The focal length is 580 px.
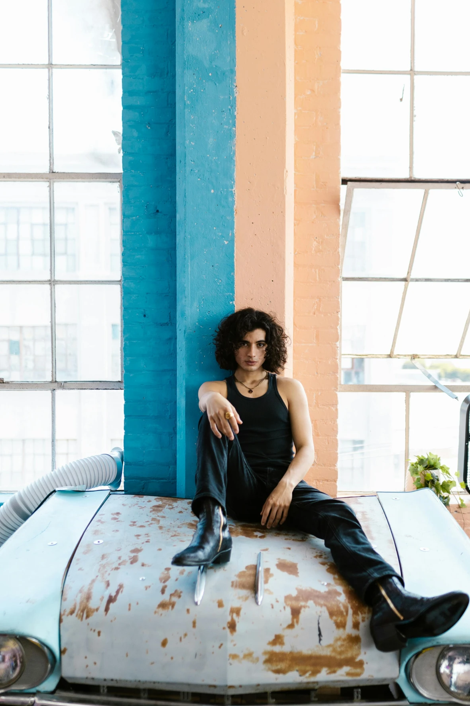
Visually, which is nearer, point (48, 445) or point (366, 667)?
point (366, 667)

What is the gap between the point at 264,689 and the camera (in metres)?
1.52

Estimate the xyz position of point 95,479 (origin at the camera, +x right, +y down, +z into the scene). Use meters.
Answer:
(-0.71, 0.65, 2.94)

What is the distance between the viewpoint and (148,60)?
2983mm

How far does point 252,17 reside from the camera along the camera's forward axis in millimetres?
2693

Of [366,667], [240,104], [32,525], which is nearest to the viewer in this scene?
[366,667]

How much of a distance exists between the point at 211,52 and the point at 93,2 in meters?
1.16

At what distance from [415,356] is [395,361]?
5.0 inches

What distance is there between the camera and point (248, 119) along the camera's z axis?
2.69 meters

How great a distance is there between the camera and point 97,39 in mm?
3421

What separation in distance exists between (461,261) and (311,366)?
3.75ft

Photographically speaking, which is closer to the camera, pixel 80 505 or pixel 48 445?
pixel 80 505

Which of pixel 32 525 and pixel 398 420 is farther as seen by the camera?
pixel 398 420

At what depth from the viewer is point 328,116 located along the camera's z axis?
3.11m

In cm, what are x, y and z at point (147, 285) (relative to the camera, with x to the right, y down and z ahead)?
(-44, -34, 300)

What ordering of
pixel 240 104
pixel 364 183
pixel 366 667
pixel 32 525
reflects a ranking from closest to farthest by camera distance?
pixel 366 667, pixel 32 525, pixel 240 104, pixel 364 183

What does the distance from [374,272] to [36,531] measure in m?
2.36

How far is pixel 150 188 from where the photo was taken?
299 centimetres

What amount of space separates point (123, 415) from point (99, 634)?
169cm

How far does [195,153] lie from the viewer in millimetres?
2692

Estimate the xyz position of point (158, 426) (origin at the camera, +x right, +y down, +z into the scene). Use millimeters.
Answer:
(-396, 384, 3018)

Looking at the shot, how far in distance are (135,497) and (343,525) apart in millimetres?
920

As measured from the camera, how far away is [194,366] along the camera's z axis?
2684mm
